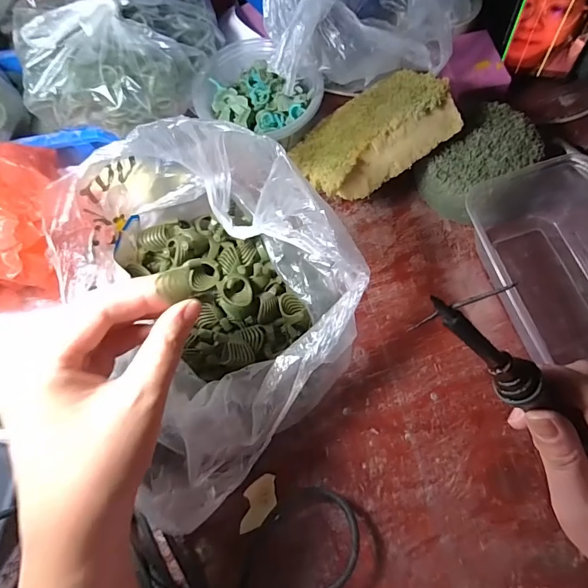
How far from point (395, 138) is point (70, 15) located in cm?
26.9

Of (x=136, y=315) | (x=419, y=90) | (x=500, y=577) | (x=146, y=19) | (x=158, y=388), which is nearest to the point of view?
(x=158, y=388)

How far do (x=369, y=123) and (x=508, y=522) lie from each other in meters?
0.319

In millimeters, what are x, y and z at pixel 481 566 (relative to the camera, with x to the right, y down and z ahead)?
(132, 188, 285)

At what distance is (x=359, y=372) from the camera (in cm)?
33.7

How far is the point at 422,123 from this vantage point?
1.028 ft

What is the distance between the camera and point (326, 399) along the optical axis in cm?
33.7

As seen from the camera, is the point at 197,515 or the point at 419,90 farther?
the point at 419,90

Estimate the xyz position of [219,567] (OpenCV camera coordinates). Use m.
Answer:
(-0.050, 0.192, 0.311)

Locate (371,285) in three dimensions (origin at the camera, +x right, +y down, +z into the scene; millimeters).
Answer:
(70, -9, 357)

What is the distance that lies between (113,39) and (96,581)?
1.170ft

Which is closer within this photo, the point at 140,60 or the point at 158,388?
the point at 158,388

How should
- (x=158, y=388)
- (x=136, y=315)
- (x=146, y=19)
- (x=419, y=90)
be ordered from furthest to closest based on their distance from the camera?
1. (x=146, y=19)
2. (x=419, y=90)
3. (x=136, y=315)
4. (x=158, y=388)

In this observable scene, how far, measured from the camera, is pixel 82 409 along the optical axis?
20.1 centimetres

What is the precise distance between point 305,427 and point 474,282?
0.608 ft

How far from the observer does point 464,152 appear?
33.4 cm

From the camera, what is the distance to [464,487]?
30.1 centimetres

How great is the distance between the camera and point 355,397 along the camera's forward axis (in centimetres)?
33.2

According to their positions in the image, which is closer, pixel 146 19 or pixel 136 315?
pixel 136 315

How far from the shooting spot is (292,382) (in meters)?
0.274

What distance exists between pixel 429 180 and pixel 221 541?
0.329 m

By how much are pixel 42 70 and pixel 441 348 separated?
15.67 inches

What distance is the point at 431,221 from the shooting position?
367 millimetres
